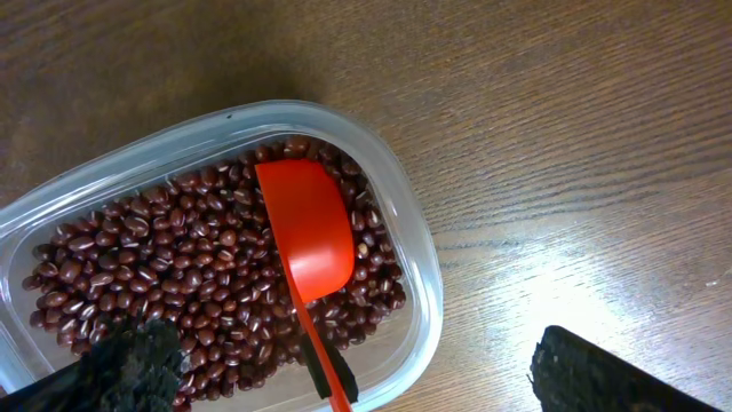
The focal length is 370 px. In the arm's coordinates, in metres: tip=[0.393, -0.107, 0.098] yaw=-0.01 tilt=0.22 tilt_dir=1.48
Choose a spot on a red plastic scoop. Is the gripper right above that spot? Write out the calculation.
Red plastic scoop: at (305, 210)
Going straight down, the gripper lands at: (360, 260)
Error right in the image: about -0.021 m
Error up in the image: about 0.023 m
Image right, in the arm's axes = (cos(yaw), sin(yaw)) = (cos(-0.01), sin(-0.01)) = (1.000, -0.010)
Image up, in the arm's axes = (-sin(yaw), cos(yaw)) = (0.010, 1.000)
Move = error right * image right + error up * image up = -0.021 * (1.000, -0.010) + 0.023 * (0.010, 1.000) = (-0.021, 0.023) m
Target = tip + move = (0.393, -0.107) + (-0.021, 0.023) = (0.372, -0.084) m
Distance to move = sqrt((-0.021)^2 + 0.023^2) = 0.031 m
Lined up (within 0.02 m)? 0.031 >= 0.02, so no
